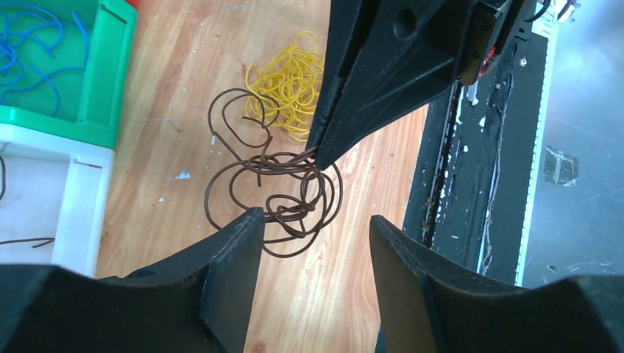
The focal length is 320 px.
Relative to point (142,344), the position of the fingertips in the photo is higher.
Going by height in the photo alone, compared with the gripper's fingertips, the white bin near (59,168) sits higher.
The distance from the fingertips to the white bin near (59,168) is 243 millimeters.
